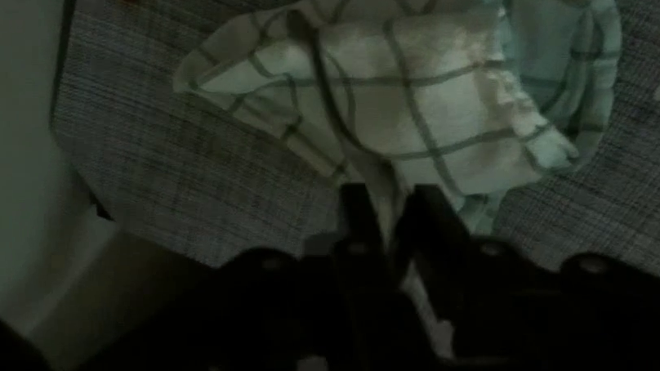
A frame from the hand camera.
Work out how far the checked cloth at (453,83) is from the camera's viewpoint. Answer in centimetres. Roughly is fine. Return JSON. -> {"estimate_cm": 23}
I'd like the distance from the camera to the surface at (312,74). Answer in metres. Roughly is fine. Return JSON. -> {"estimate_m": 0.29}
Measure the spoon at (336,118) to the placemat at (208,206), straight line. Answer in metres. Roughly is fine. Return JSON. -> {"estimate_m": 0.17}
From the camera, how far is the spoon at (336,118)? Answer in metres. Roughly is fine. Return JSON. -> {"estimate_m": 0.29}
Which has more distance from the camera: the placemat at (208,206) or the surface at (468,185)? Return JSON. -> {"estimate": "placemat at (208,206)"}
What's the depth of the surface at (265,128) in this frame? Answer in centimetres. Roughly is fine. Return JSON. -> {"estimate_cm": 36}
